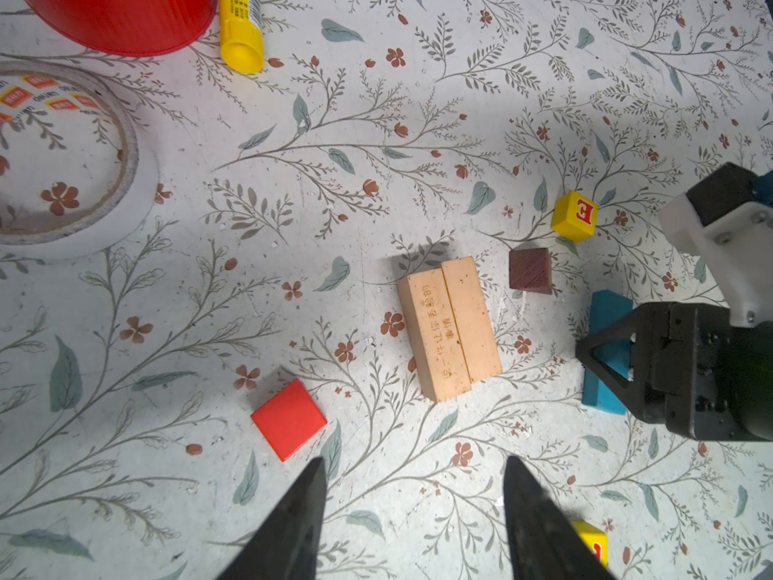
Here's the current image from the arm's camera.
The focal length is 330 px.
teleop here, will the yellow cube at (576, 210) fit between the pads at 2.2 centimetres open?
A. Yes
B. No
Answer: B
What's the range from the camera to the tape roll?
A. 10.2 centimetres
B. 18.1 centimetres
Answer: B
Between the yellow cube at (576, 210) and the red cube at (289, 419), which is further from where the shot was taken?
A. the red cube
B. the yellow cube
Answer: B
